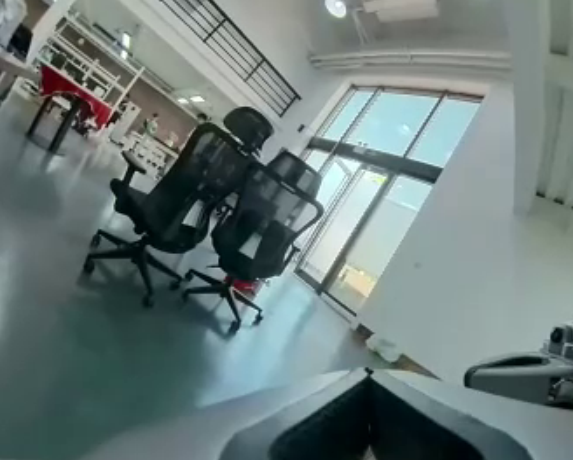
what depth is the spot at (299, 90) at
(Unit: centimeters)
around 665.5 cm
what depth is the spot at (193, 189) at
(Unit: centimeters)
around 145.3 cm
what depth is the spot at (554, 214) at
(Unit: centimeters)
around 196.8 cm
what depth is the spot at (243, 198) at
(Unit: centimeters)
around 165.0 cm
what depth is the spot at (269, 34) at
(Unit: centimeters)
around 560.6 cm
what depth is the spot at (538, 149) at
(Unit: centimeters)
around 146.4 cm
